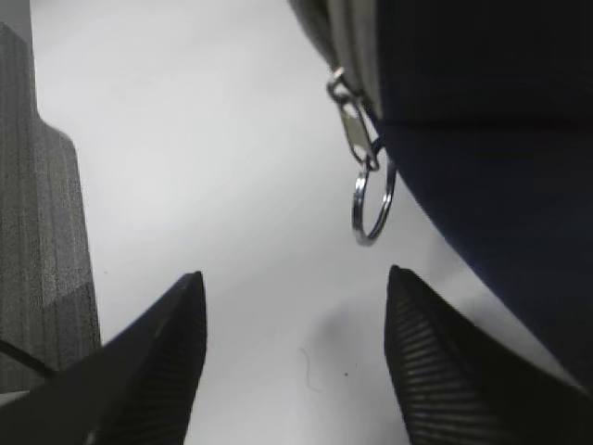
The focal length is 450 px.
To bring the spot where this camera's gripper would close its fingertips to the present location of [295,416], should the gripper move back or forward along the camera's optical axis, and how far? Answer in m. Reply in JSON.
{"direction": "forward", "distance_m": 0.051}

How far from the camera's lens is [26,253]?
133.6 centimetres

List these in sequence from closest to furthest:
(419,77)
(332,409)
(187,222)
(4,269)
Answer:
(419,77)
(332,409)
(187,222)
(4,269)

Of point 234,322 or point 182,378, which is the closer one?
point 182,378

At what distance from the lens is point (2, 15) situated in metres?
0.642

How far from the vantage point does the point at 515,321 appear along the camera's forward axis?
164 mm

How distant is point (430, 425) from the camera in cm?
8.8

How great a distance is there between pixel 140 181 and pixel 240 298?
10.3 cm

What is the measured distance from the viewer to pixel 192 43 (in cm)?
31.2

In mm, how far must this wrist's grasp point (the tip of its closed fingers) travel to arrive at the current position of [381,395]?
70

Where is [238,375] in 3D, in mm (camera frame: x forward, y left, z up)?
(188, 25, -70)

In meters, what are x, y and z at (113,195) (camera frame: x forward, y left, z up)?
(0.263, 0.107, 0.006)

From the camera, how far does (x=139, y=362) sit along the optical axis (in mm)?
77

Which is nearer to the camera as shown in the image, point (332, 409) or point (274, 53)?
point (332, 409)

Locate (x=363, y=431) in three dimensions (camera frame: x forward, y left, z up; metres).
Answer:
(0.162, -0.023, -0.080)

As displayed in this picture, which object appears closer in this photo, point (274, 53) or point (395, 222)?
point (395, 222)

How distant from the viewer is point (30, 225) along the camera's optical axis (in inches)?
54.79

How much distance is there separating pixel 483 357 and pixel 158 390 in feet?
0.188

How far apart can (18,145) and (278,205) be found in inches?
67.79

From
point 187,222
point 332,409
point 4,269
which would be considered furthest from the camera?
point 4,269

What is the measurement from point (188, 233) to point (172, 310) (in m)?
0.142

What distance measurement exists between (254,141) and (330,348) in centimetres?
12.0

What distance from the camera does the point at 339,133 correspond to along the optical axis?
232mm

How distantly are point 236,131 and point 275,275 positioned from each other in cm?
9.4

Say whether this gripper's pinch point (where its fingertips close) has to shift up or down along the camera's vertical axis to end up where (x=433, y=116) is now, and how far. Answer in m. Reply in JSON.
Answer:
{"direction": "up", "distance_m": 0.045}

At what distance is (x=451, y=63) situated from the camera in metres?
0.081

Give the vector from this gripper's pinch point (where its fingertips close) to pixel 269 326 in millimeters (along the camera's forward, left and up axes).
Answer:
(73, 12, -26)
